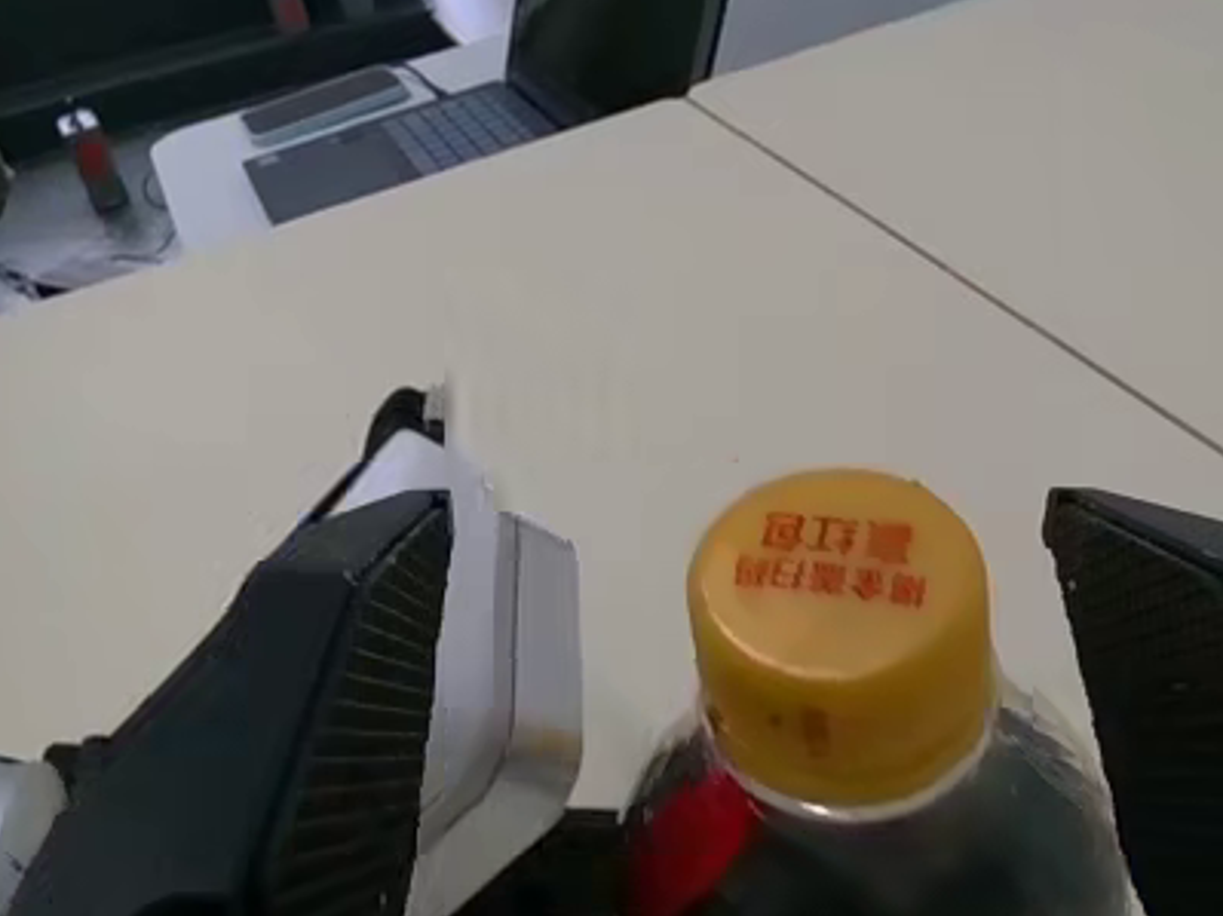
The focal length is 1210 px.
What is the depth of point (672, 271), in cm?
46.9
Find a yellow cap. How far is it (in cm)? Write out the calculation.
Position in the image: (841, 626)
Edge pixels: (831, 469), (852, 808)
Apparent size = √((852 − 831)² + (808 − 469)²) = 340 px
Actual size ≈ 3.1 cm
Distance from the camera = focal length × actual size / apparent size = 1210 × 3.1 / 340 = 11.0 cm
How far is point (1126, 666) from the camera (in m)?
0.089
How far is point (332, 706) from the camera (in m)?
0.071
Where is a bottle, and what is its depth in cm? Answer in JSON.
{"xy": [872, 889], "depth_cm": 12.1}
